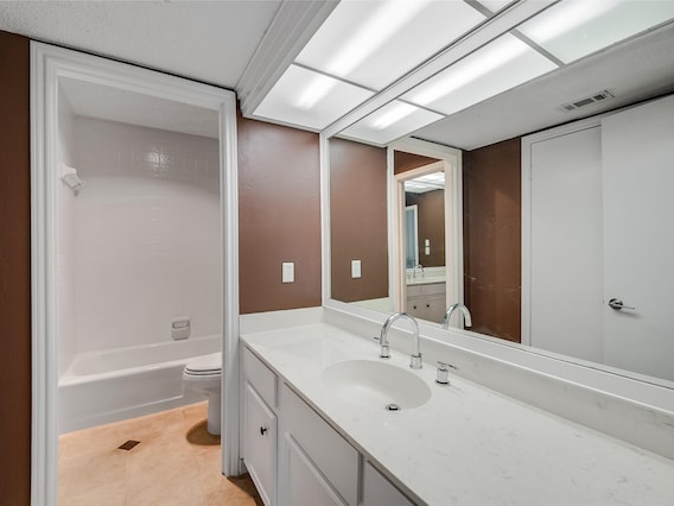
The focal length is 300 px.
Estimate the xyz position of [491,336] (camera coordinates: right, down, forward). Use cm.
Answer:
(55, 30, 110)

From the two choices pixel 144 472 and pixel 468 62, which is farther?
pixel 144 472

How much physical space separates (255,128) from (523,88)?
4.50 feet

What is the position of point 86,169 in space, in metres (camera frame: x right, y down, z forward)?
(-2.10, -0.70, 2.49)

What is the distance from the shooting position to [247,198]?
177 cm

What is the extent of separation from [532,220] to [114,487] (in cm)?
237

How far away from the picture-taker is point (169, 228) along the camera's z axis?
9.31ft

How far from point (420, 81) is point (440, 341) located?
1.10 metres

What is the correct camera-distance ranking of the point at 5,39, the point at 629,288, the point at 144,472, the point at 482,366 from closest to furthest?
the point at 629,288, the point at 482,366, the point at 5,39, the point at 144,472

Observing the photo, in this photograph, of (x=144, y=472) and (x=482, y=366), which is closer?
(x=482, y=366)

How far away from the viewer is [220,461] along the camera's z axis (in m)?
1.83

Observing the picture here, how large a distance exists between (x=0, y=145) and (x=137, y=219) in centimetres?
149

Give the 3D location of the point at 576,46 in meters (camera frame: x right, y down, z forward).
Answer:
(0.72, -0.62, 0.93)

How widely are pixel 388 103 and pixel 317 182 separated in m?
0.70

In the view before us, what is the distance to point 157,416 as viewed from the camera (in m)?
2.33

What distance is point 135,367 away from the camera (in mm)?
2506

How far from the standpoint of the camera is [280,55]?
1.28 meters

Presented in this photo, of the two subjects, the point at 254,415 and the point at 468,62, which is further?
the point at 254,415

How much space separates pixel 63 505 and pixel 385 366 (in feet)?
5.77

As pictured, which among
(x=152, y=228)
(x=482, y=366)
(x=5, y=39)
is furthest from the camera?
(x=152, y=228)

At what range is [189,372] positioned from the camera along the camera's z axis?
2073 mm

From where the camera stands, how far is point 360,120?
67.0 inches

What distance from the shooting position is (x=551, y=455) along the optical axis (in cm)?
71
